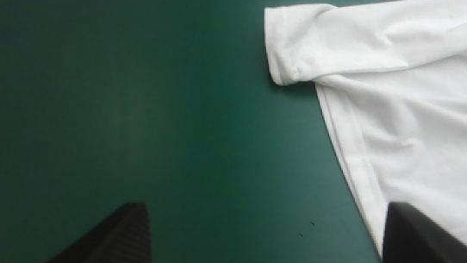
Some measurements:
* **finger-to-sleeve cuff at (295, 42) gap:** 325 millimeters
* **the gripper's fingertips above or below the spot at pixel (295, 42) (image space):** below
